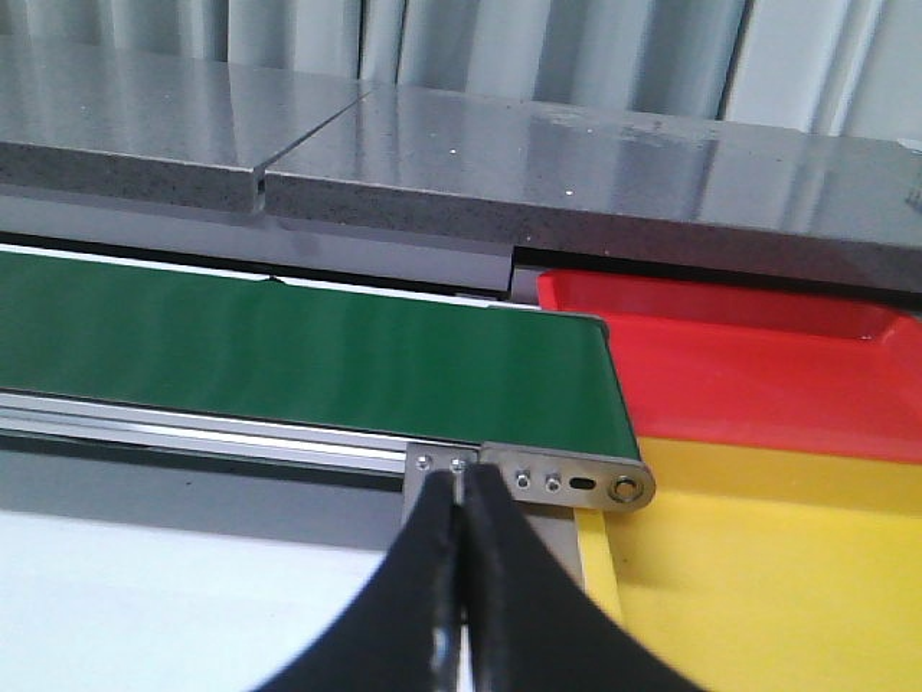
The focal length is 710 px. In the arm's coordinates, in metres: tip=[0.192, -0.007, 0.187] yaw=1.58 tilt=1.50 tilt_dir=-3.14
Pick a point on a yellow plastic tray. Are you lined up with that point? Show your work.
Yellow plastic tray: pixel (767, 573)
Where the gripper would land if lowered straight down: below the picture
Offset right in the picture ≈ 0.165 m
Offset up in the picture ≈ 0.184 m
Picture right, in the arm's axes = (cos(yaw), sin(yaw)) = (cos(1.58), sin(1.58)) = (-0.009, 1.000)
Picture up, in the arm's axes = (-sin(yaw), cos(yaw)) = (-1.000, -0.009)
Move = offset right × picture right + offset up × picture up = 0.165 × (-0.009, 1.000) + 0.184 × (-1.000, -0.009) = (-0.185, 0.163) m
Target = tip + move = (0.192, -0.007) + (-0.185, 0.163) = (0.007, 0.156) m
Length of the move = √((-0.185)² + 0.163²) = 0.247 m
Lined up (within 0.02 m)? 0.247 ≥ 0.02, so no
